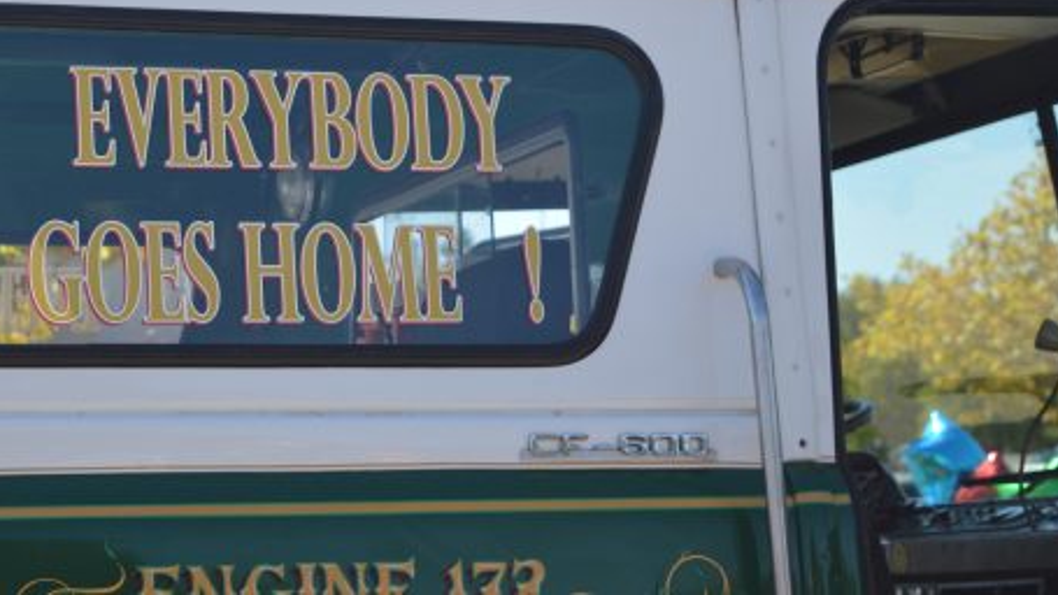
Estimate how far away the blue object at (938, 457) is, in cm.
649.6
